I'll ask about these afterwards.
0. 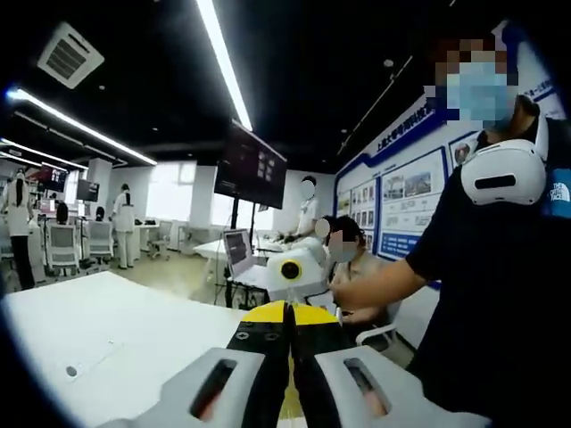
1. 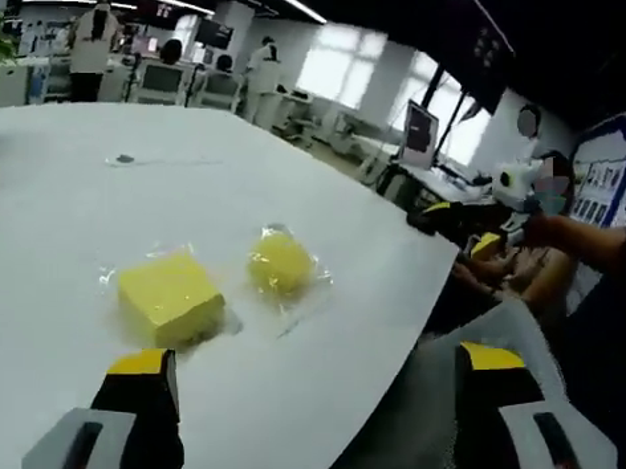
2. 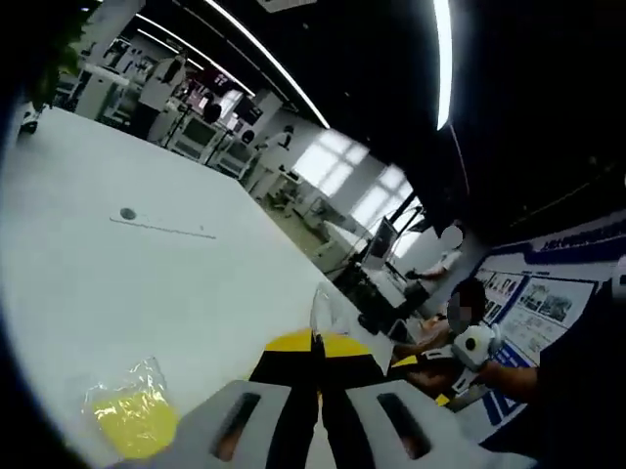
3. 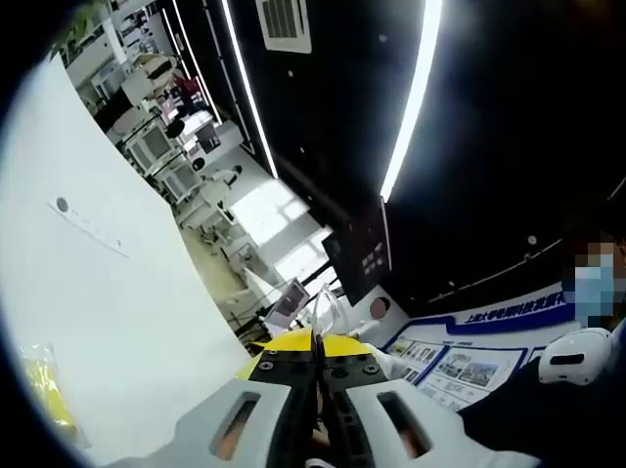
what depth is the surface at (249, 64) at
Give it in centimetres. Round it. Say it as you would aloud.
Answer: Two hundred eighty-five centimetres
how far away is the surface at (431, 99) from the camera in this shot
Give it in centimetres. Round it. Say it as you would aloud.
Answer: One hundred forty centimetres
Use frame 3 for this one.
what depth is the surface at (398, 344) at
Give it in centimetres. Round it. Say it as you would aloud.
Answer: Three hundred thirty-seven centimetres
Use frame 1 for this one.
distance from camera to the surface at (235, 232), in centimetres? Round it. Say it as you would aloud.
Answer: Forty-two centimetres
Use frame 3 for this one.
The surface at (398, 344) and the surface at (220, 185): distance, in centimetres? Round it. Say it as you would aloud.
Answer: Four hundred forty-two centimetres
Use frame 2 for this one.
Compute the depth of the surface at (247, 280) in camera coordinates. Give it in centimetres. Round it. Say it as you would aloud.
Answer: Forty-six centimetres
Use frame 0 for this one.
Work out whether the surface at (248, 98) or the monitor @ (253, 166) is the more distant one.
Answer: The surface at (248, 98)
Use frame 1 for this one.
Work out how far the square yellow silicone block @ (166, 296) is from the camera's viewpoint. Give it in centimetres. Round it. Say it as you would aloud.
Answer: Twenty-two centimetres
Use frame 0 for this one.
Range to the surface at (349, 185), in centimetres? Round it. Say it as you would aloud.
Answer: Three hundred seventy-one centimetres
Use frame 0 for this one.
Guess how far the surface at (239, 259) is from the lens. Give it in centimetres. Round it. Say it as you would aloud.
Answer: Ninety-seven centimetres
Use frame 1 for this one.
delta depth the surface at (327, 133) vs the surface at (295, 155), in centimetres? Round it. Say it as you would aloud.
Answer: Four hundred six centimetres
